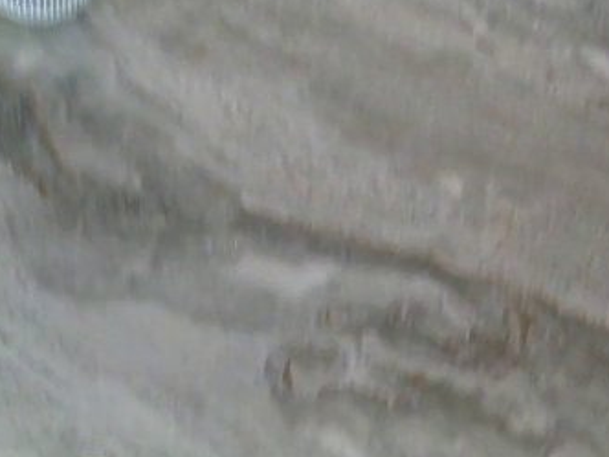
**How far does the spot at pixel (560, 292) lie from the point of view of this shot? Use m. Just the number.**
0.276

**What is the depth value of the spot at pixel (580, 311)? Use m. Just the number.**
0.273

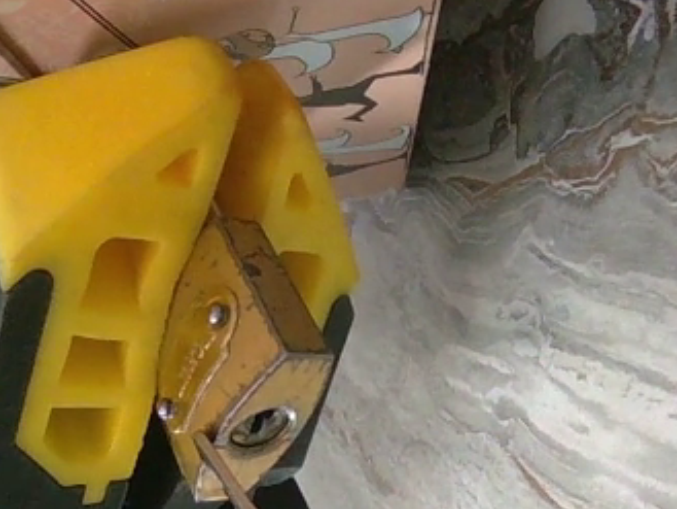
**How far does the spot at pixel (554, 19) lie from the point of view of this shot? Use m. Just the number.**
0.191

**What is the depth value of the spot at pixel (134, 295)? Use m. Just the number.**
0.106

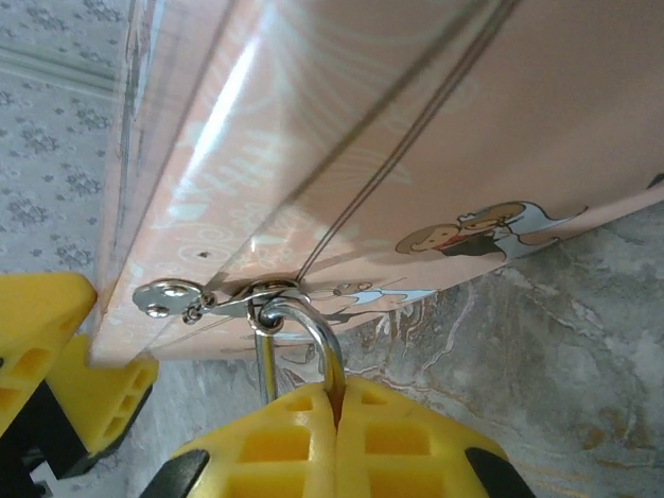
**How far does the spot at pixel (9, 136) lie from the point of view of this shot? Use m. Just the number.**
0.609

**What is the depth value of the spot at pixel (177, 45)? Use m. Just the number.**
0.057

